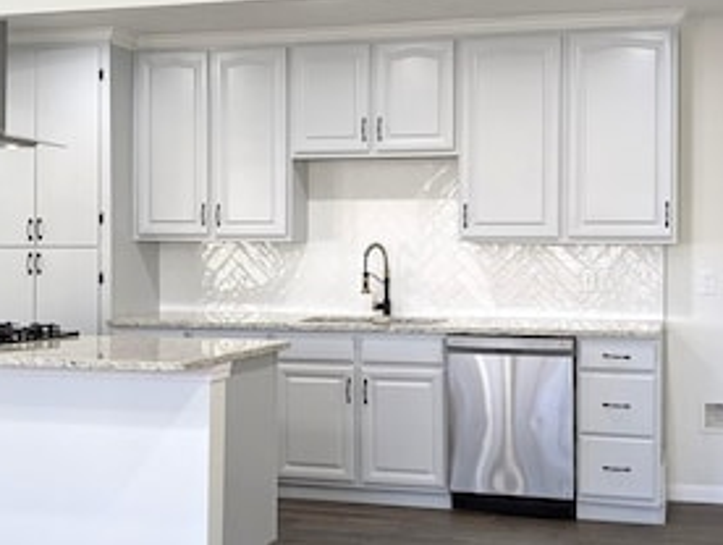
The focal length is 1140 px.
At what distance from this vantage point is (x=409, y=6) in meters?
5.08

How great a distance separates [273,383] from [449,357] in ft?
4.07

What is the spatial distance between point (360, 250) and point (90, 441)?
2431mm

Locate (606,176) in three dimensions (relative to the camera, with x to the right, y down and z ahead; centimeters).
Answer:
(117, -46, 547)

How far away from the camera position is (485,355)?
214 inches

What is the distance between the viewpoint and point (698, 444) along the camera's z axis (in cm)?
574

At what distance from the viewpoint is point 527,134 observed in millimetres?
5570

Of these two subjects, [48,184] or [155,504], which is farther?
[48,184]

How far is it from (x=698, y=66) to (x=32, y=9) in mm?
3194

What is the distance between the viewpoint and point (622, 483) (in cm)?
531

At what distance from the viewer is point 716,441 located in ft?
18.7

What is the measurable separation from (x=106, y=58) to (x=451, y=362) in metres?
2.36

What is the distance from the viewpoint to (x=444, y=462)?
18.2 feet

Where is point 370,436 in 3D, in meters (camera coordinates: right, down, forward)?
(0.04, 0.81, 5.67)

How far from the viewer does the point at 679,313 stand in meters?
5.75

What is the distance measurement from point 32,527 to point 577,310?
296 cm

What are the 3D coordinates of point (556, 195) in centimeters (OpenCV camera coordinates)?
(95, -38, 555)

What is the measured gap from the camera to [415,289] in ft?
20.0

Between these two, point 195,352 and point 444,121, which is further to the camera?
point 444,121

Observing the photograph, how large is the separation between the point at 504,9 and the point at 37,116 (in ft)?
8.22
